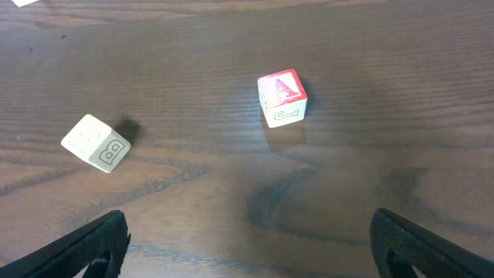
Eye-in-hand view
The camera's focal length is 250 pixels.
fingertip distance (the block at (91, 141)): 0.146 meters
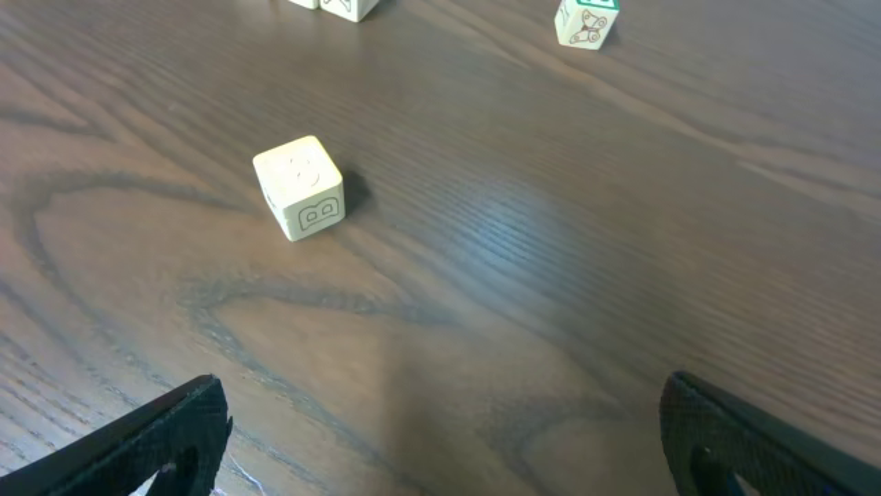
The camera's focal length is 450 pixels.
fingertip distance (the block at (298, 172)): 0.130 meters
